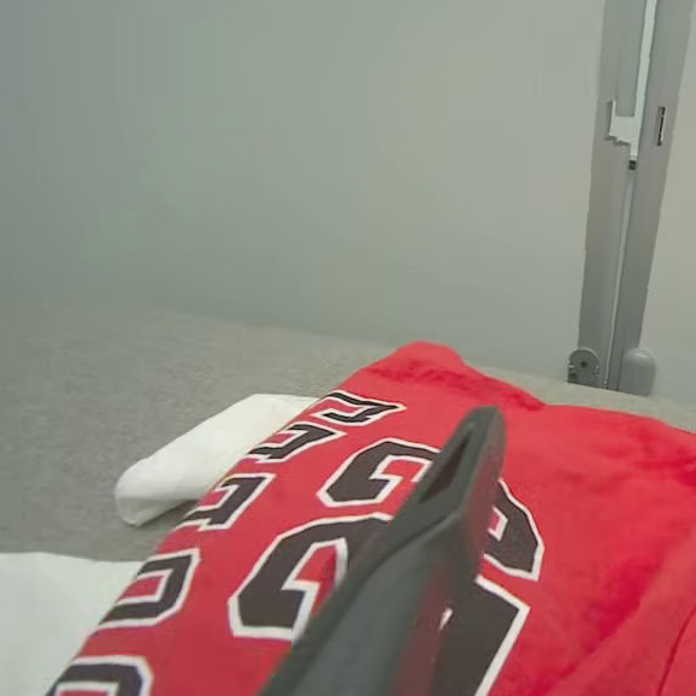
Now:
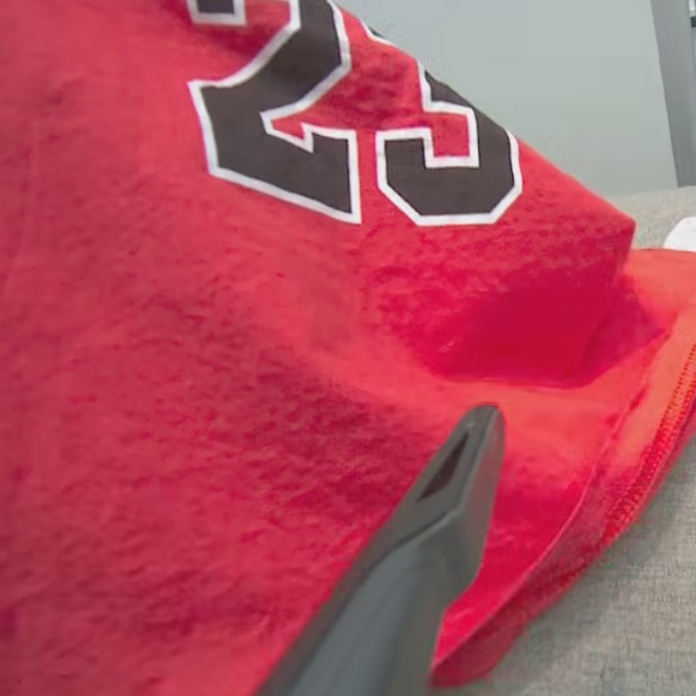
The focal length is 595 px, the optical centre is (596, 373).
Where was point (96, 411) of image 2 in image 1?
out of view
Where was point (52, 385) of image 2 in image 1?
out of view
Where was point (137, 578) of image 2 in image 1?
out of view
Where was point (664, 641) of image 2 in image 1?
out of view
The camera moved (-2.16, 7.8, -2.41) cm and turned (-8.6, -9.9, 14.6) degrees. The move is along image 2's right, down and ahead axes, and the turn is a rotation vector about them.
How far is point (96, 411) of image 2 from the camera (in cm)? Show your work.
Same point in image 1: out of view, so can't triangulate
Estimated depth ≈ 13.0 cm
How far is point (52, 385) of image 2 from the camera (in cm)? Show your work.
Same point in image 1: out of view, so can't triangulate
Estimated depth ≈ 12.6 cm
